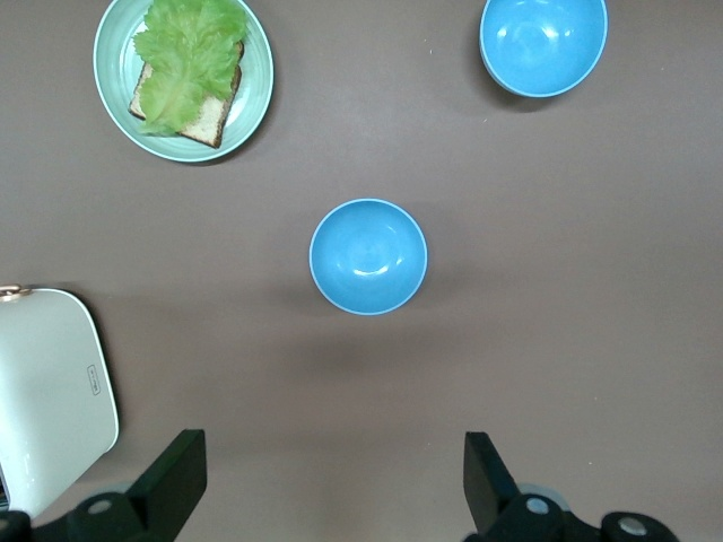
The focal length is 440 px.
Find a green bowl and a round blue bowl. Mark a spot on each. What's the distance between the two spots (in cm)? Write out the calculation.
Green bowl: at (116, 62), depth ≈ 49.2 cm
Round blue bowl: at (367, 251), depth ≈ 53.6 cm
Offset in the image plane ≈ 35.5 cm
Depth offset = 53.6 - 49.2 = 4.4 cm
Distance = √(offset in the image plane² + depth offset²) = √(35.5² + 4.4²) = 35.8 cm
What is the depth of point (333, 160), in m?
0.529
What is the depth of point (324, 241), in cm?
51.2
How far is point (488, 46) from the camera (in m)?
0.487
